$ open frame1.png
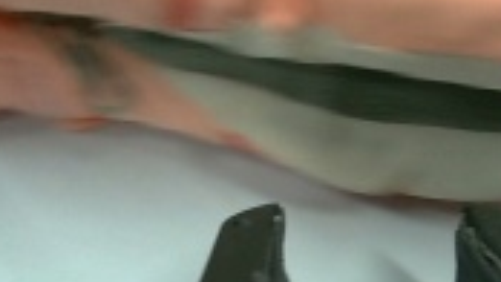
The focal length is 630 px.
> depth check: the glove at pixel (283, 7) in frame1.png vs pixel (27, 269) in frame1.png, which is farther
Pixel (27, 269) in frame1.png.
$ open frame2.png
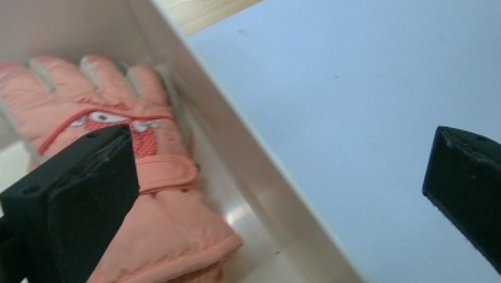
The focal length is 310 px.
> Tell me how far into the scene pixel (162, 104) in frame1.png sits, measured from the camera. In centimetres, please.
14.4 centimeters.
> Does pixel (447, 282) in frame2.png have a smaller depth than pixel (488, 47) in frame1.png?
No.
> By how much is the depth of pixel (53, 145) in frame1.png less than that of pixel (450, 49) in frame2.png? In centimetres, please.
15.7 centimeters.
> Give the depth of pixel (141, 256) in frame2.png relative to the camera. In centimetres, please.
15.8 centimeters.
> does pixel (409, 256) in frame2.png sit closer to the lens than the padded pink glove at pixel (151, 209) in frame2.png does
No.
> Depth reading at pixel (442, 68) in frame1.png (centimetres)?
10.0 centimeters.
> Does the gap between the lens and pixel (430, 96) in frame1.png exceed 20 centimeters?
No.
